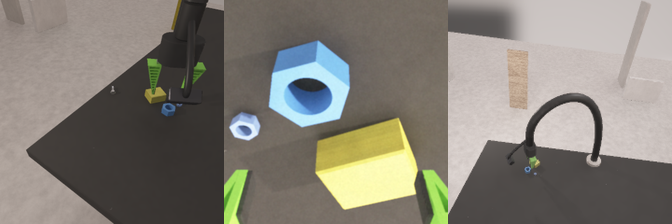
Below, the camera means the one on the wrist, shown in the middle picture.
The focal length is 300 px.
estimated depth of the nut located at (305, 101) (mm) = 143
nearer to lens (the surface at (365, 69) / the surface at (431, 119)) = surface at (365, 69)
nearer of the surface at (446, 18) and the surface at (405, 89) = surface at (446, 18)
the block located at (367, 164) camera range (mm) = 149
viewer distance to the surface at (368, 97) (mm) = 151
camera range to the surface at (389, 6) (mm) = 120
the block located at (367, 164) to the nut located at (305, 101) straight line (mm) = 44
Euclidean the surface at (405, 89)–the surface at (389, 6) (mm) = 44
